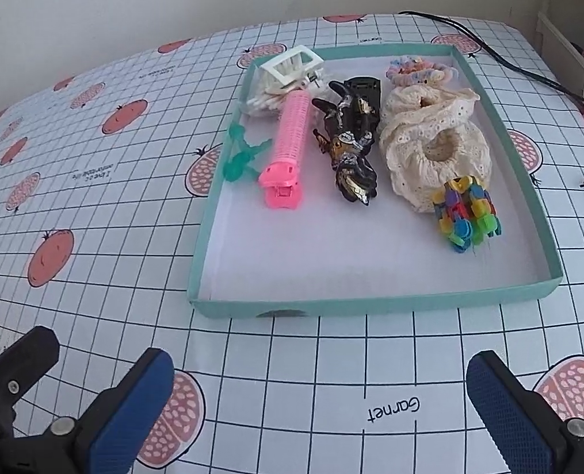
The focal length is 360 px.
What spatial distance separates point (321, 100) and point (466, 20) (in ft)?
1.15

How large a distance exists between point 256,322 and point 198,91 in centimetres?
31.8

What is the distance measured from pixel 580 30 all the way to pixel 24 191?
929 mm

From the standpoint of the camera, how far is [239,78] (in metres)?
0.41

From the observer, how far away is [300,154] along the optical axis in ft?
0.87

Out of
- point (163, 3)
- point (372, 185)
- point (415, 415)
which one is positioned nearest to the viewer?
point (415, 415)

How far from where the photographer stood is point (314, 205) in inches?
10.40

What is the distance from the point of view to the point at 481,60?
353 millimetres

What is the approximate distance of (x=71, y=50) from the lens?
2.030 feet

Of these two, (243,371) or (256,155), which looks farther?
(256,155)

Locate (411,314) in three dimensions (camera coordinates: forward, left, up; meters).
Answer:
(0.206, -0.073, -0.048)

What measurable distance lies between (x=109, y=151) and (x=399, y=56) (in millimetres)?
355

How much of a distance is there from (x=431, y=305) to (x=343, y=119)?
152mm

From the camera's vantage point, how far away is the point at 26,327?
10.25 inches

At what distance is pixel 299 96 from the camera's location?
0.29m

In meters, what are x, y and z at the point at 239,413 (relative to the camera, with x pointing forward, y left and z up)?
(0.192, 0.033, -0.105)

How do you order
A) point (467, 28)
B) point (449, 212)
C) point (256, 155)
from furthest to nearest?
point (467, 28) → point (256, 155) → point (449, 212)

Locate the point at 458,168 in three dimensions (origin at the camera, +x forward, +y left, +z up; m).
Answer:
(0.238, -0.122, 0.052)

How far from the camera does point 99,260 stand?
28.4 cm

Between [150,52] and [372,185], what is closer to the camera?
[372,185]

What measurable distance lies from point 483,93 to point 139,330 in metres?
0.35

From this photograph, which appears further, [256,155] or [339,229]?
[256,155]

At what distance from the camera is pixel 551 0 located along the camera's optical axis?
376 millimetres
